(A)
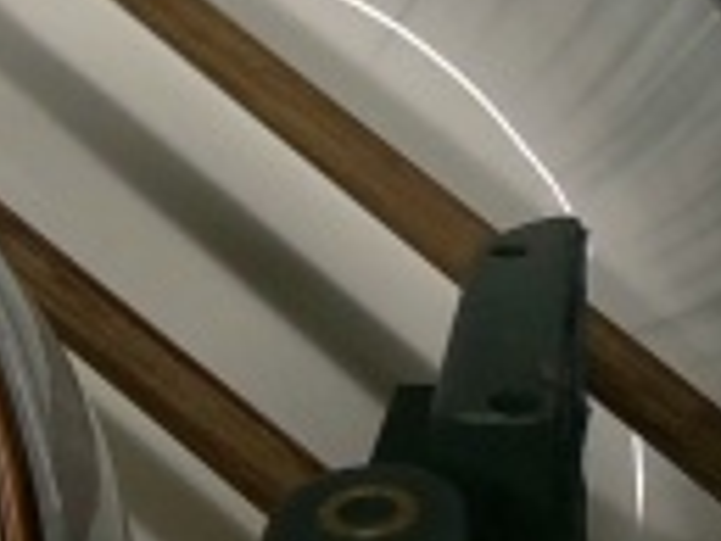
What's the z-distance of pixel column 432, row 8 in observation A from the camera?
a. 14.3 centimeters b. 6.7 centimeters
a
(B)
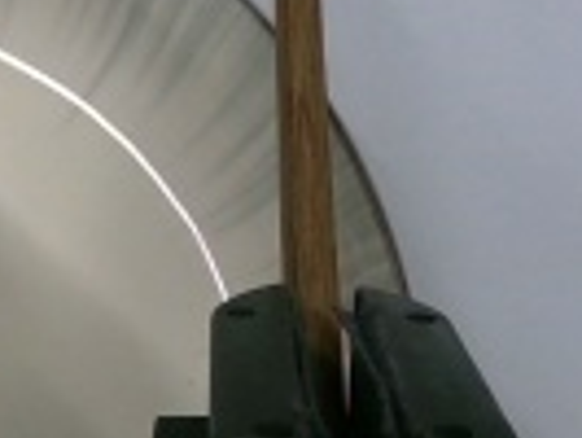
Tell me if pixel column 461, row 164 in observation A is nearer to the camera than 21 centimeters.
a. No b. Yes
b
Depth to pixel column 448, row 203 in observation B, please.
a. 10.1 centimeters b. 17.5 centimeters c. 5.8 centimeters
b
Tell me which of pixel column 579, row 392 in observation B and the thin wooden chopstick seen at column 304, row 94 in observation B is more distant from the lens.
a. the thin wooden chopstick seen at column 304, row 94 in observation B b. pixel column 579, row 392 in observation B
b
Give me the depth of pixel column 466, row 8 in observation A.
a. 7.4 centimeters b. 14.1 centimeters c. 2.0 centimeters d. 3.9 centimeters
b
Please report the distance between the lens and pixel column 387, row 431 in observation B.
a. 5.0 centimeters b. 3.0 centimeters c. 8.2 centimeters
c
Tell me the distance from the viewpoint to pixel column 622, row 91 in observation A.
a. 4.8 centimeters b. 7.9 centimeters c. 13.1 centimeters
c
